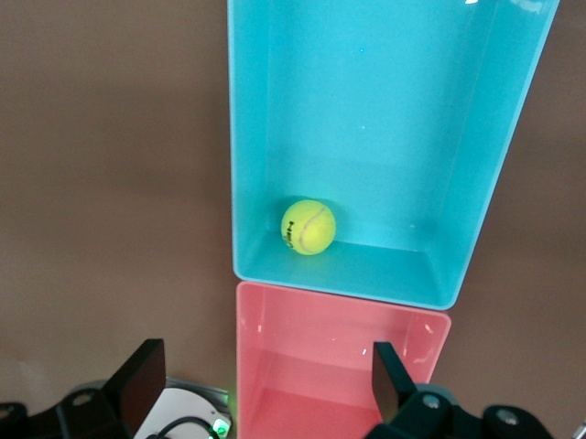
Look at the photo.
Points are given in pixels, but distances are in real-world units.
- straight-line distance the spot at pixel (499, 400) to the spot at pixel (359, 273): 13.2 inches
- range to the spot at pixel (499, 400): 20.9 inches
- the spot at pixel (359, 273) or the spot at pixel (5, 263) in front: the spot at pixel (359, 273)
- nearest pick (the spot at pixel (318, 223), the spot at pixel (394, 382)): the spot at pixel (394, 382)
- the spot at pixel (548, 207) depth value: 15.4 inches
- lens-to-spot at pixel (279, 79) distance: 15.1 inches
- distance the spot at pixel (548, 207) to the spot at pixel (318, 223): 10.1 inches
